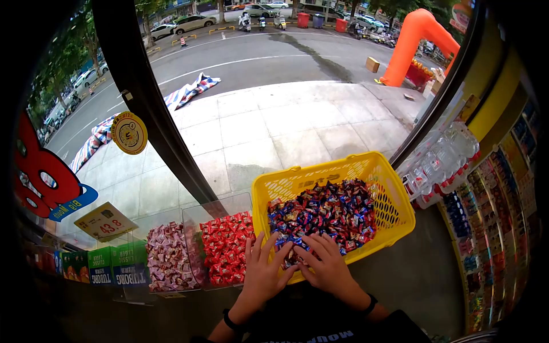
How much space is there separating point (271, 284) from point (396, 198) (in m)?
0.485

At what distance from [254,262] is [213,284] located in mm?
329

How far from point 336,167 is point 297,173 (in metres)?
0.141

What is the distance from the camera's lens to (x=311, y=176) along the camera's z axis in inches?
21.80

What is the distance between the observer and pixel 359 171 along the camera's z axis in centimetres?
62.1

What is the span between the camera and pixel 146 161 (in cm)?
193.0

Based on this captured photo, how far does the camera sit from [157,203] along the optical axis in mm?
1603

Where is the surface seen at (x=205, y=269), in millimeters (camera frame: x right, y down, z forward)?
(-280, 341, 545)

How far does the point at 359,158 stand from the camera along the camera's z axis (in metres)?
0.558

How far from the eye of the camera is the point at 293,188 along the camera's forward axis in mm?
591

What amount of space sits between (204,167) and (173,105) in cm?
236.2

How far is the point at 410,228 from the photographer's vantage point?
1.402 ft

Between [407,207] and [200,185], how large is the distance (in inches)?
28.60

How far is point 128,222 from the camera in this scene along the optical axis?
49.9cm

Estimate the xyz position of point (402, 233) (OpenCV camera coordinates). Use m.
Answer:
(0.376, 0.171, 0.426)

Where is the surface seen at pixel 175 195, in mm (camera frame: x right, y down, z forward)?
(-1216, 196, 1747)

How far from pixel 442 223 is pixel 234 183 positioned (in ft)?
10.423

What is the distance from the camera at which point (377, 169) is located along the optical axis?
0.577 meters
